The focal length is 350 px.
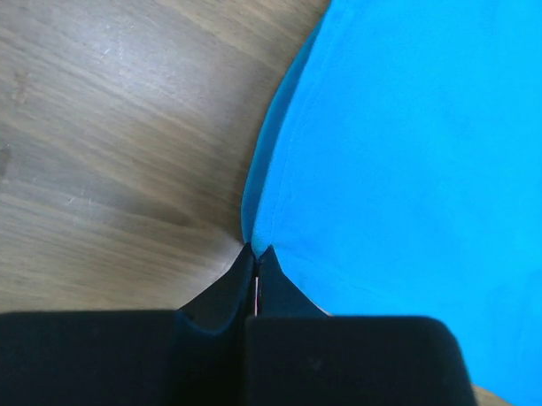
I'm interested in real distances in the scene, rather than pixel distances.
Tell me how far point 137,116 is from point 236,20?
0.060 m

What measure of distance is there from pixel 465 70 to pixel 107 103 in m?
0.179

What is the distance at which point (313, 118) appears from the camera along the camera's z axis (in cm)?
16.5

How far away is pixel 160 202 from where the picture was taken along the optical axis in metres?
0.158

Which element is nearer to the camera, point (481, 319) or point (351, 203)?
point (351, 203)

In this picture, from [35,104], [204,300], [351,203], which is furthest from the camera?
[351,203]

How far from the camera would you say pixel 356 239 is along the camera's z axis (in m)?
0.187

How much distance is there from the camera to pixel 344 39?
6.40 inches

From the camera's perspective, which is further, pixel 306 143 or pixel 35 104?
pixel 306 143

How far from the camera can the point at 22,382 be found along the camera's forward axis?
2.9cm

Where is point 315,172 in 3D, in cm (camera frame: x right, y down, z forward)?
(2.2, -1.5, 17.1)

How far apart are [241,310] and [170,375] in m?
0.045

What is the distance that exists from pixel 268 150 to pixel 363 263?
0.275 feet

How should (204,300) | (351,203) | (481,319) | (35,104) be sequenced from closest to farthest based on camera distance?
(204,300), (35,104), (351,203), (481,319)

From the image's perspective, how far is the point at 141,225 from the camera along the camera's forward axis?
0.158 m

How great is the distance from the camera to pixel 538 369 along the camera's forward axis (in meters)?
0.262

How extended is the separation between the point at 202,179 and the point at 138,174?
0.092 ft

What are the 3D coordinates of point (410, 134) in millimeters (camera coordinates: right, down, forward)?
(73, -36, 182)

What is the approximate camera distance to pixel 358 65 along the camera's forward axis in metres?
0.166

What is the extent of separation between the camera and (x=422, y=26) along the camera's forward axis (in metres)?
0.172

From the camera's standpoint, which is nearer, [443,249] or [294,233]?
[294,233]

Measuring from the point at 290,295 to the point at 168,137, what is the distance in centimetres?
9.7

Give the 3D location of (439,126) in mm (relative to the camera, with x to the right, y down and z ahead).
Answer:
(91, -41, 187)
